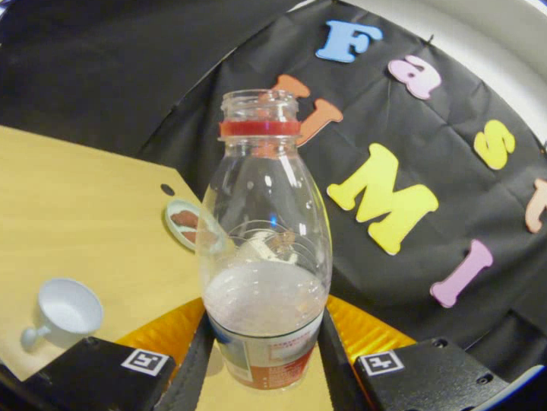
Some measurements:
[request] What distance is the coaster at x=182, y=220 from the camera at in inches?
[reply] 27.1 inches
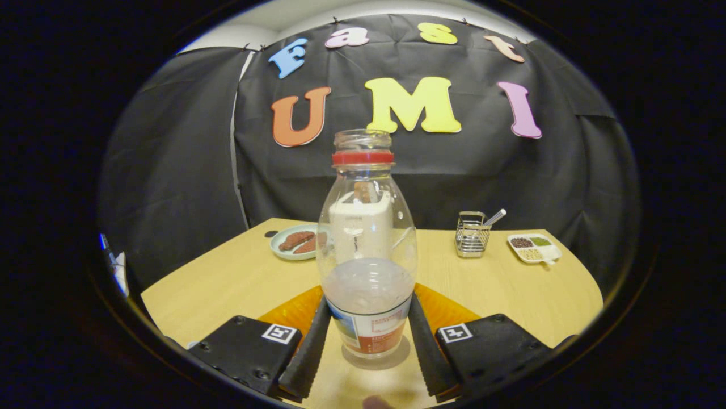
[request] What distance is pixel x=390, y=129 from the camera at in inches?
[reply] 23.4 inches
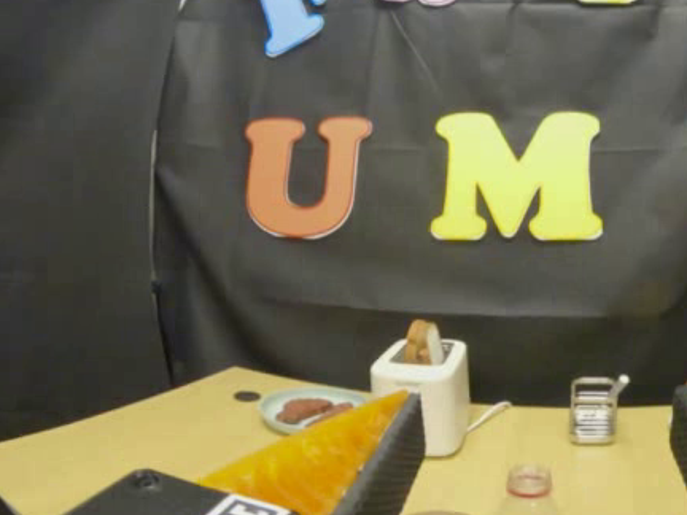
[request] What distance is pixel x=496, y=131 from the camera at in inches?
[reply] 39.6 inches
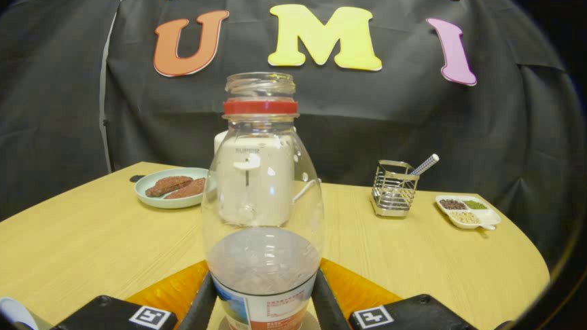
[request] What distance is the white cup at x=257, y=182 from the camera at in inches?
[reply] 3.5 inches
